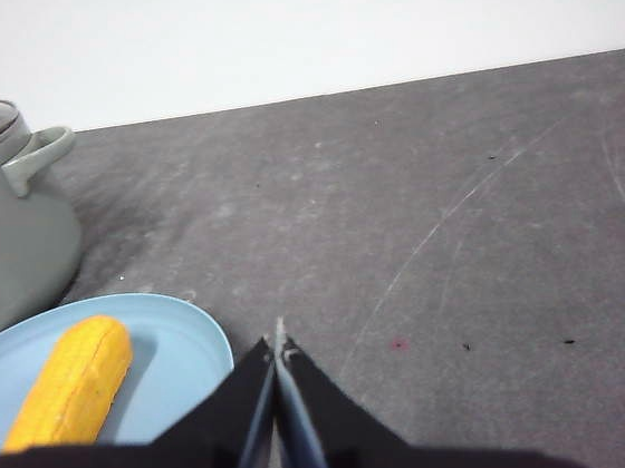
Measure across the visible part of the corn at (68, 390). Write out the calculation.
Real size ≈ 4.1 cm
Edge pixels: (40, 376), (108, 410)
Size in pixels = √((108 - 40)² + (410 - 376)²) = 76 px
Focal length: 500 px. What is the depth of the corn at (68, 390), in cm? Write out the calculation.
Distance from the camera = focal length × real size / size in pixels = 500 × 4.1 / 76 = 27.0 cm
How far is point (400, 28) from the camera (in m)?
0.672
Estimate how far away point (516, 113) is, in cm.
54.1
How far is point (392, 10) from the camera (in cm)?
66.1
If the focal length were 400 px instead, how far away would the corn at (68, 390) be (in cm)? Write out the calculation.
Distance from the camera = focal length × real size / size in pixels = 400 × 4.1 / 76 = 21.6 cm
